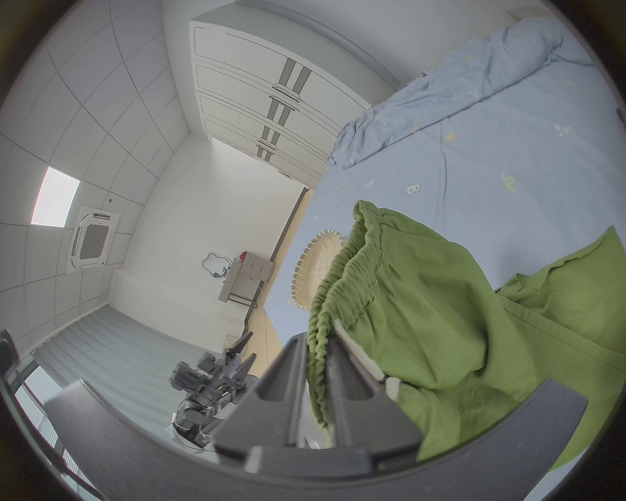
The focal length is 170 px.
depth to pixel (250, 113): 1244 millimetres.
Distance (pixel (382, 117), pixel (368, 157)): 209 millimetres.
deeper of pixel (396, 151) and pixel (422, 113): Pixel (396, 151).
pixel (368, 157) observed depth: 741 millimetres.
